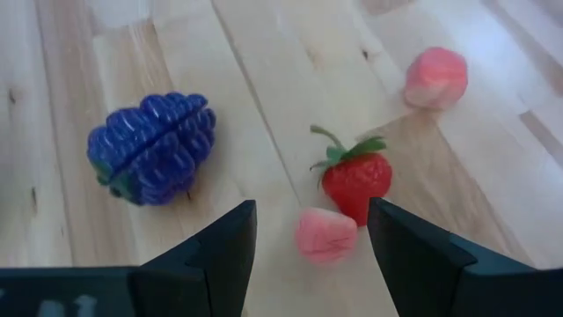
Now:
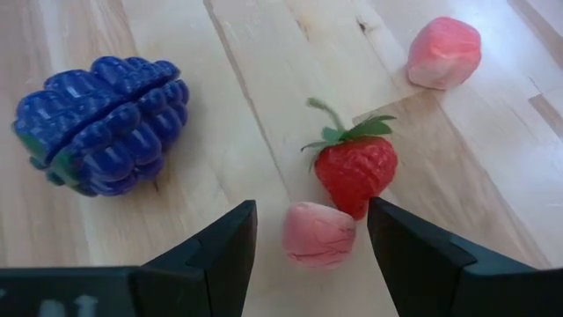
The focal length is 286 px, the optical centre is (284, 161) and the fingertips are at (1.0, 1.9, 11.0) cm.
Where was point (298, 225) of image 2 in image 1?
[306, 230]
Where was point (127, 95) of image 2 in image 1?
[168, 126]
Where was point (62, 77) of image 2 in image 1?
[121, 114]
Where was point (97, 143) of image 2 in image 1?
[148, 165]
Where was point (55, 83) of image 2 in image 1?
[116, 119]
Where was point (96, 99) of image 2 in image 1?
[146, 131]
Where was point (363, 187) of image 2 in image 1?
[363, 197]
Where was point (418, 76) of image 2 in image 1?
[413, 98]
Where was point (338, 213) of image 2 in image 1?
[341, 218]
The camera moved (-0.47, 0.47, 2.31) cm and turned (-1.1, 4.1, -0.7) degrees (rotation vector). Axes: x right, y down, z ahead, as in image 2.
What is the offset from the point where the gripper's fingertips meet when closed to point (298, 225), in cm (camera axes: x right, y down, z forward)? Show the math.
Same point in image 1: (306, 230)
Lens distortion: small
Corrected for the turn = (306, 230) rotated by (1.1, -4.1, 0.7) degrees = (285, 224)
Shift in x = 285 − 298 = -13 px
Pixels from centre = 285 − 284 = 1 px
Depth = (focal length × move right − pixels from centre × move ahead) ÷ shift = (286 × (-0.47) − 1 × 2.31) ÷ (-13) = (-134.42 − 2.31) ÷ (-13) = -136.73 ÷ (-13) = 10.5 cm
Right of the camera = (x − centre x) × depth ÷ focal length = (298 − 284) × 10.5 ÷ 286 = 0.5 cm
Down from the camera = (y − centre y) × depth ÷ focal length = (225 − 161) × 10.5 ÷ 286 = 2.3 cm
From the fingertips = (right, down, depth) − fingertips = (0.5, 2.3, 10.5) − (1.0, 1.9, 11.0) = (-0.5, 0.4, -0.5) cm
Is that point where the fingertips would close? yes
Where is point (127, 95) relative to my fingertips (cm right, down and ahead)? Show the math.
Same point in image 1: (168, 126)
Lens distortion: small
Corrected for the turn = (168, 126) rotated by (1.1, -4.1, 0.7) degrees = (144, 118)
Shift in y = 118 − 95 = 23 px
Pixels from centre = 118 − 161 = -43 px
Depth = (focal length × move down − pixels from centre × move ahead) ÷ shift = (286 × 0.47 − (-43) × 2.31) ÷ 23 = (134.42 − (-99.33)) ÷ 23 = 233.75 ÷ 23 = 10.2 cm
Right of the camera = (x − centre x) × depth ÷ focal length = (127 − 284) × 10.2 ÷ 286 = -5.6 cm
Down from the camera = (y − centre y) × depth ÷ focal length = (95 − 161) × 10.2 ÷ 286 = -2.4 cm
From the fingertips = (right, down, depth) − fingertips = (-5.6, -2.4, 10.2) − (1.0, 1.9, 11.0) = (-6.6, -4.3, -0.8) cm
Is that point where the fingertips would close? no
